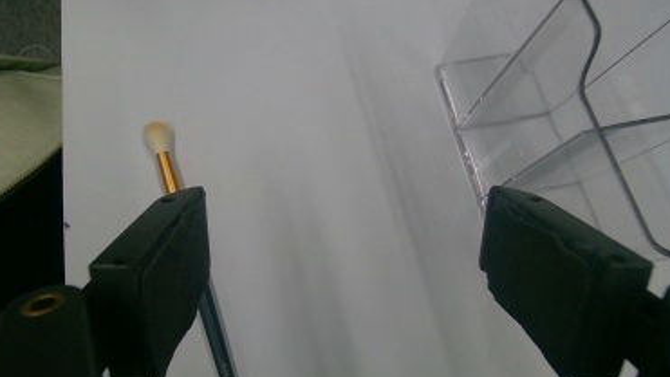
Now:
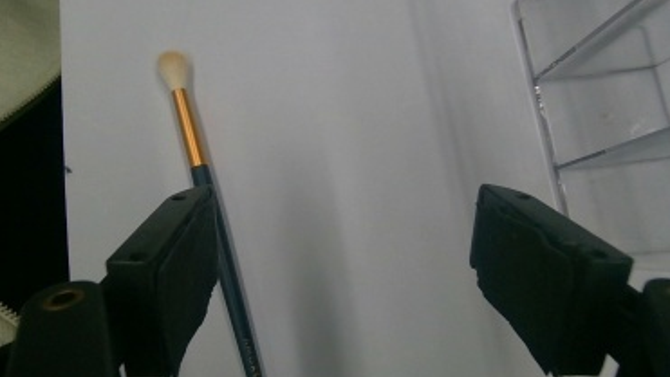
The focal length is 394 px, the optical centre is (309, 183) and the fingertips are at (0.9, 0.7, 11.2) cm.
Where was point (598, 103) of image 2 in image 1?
[510, 144]
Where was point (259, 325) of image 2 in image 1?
[236, 350]
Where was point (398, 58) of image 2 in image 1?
[345, 118]
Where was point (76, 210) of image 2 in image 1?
[74, 260]
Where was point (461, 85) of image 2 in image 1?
[398, 136]
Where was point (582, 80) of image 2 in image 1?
[495, 126]
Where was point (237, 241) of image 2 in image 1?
[216, 278]
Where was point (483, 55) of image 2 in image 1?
[414, 111]
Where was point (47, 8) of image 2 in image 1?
[49, 91]
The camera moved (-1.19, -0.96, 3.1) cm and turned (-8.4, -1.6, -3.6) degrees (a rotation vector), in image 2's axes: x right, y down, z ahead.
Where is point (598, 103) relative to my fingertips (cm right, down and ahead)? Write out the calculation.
Same point in image 1: (510, 144)
Lens distortion: small
With the camera's turn undone = (510, 144) rotated by (8.4, 1.6, 3.6) degrees = (533, 97)
Shift in x = 533 - 598 = -65 px
Pixels from centre = 533 - 309 = 224 px
Depth = (focal length * move right - pixels from centre * move ahead) / shift = (394 * (-1.19) - 224 * 3.1) / (-65) = (-468.86 - 694.4) / (-65) = -1163.26 / (-65) = 17.9 cm
Right of the camera: about 13.3 cm
Down from the camera: about -3.7 cm
From the fingertips = (right, down, depth) - fingertips = (13.3, -3.7, 17.9) - (0.9, 0.7, 11.2) = (12.4, -4.4, 6.7) cm
If I closed now, would that point be between the fingertips? no
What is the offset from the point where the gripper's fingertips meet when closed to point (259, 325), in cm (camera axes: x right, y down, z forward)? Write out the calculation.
Same point in image 1: (236, 350)
Lens distortion: small
With the camera's turn undone = (236, 350) rotated by (8.4, 1.6, 3.6) degrees = (243, 281)
Shift in y = 281 - 325 = -44 px
Pixels from centre = 281 - 183 = 98 px
Depth = (focal length * move down - pixels from centre * move ahead) / shift = (394 * (-0.96) - 98 * 3.1) / (-44) = (-378.24 - 303.8) / (-44) = -682.04 / (-44) = 15.5 cm
Right of the camera = (x - centre x) * depth / focal length = (259 - 309) * 15.5 / 394 = -2.0 cm
Down from the camera = (y - centre y) * depth / focal length = (325 - 183) * 15.5 / 394 = 5.6 cm
From the fingertips = (right, down, depth) - fingertips = (-2.0, 5.6, 15.5) - (0.9, 0.7, 11.2) = (-2.9, 4.9, 4.3) cm
If I closed now, would that point be between the fingertips? no
